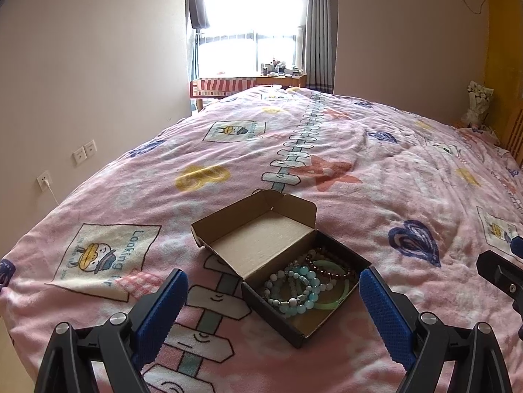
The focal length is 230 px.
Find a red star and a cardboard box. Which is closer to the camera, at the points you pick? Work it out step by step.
Red star: pixel (326, 173), depth ≈ 51.5 cm
Cardboard box: pixel (262, 232), depth ≈ 35.1 cm
Comparison: 35.1 < 51.5
Closer: cardboard box
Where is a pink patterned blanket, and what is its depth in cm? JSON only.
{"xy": [432, 195], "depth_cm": 47.9}
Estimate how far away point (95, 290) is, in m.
0.241
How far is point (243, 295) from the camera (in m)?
0.273
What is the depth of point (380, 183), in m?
0.496
